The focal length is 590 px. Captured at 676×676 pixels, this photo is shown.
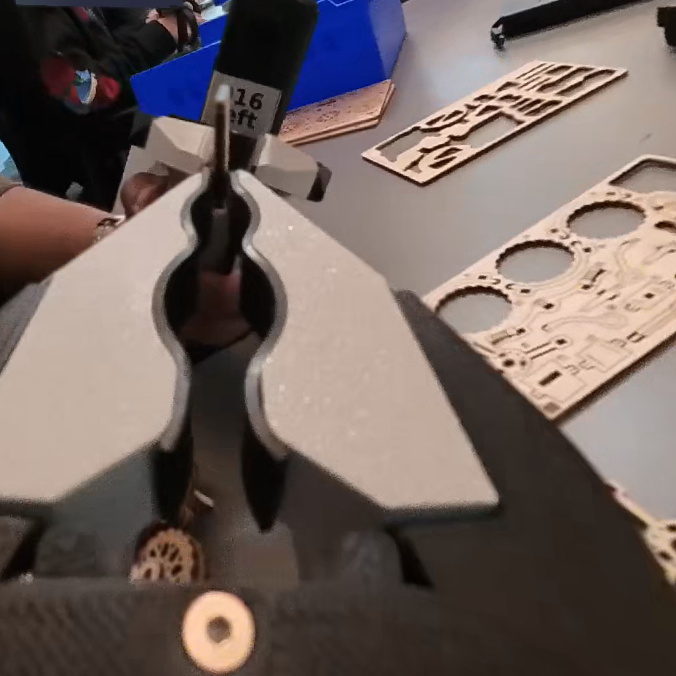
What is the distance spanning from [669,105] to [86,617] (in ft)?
1.370

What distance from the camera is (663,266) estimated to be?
0.904ft

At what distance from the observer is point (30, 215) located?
0.381 metres

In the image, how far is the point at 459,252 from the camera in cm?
33.0

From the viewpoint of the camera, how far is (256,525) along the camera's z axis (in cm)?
24.0

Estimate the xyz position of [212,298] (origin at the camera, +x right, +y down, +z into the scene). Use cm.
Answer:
(-5.8, -1.9, 25.7)

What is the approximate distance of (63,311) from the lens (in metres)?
0.084

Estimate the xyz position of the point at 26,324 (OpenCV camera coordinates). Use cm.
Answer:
(-4.7, -0.2, 8.1)

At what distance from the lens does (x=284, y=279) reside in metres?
0.097

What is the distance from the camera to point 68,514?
63mm

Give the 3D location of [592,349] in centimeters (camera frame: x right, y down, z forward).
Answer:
(9.2, 0.0, 25.3)

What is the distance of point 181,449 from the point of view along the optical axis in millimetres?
74

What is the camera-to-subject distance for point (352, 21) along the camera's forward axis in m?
0.524
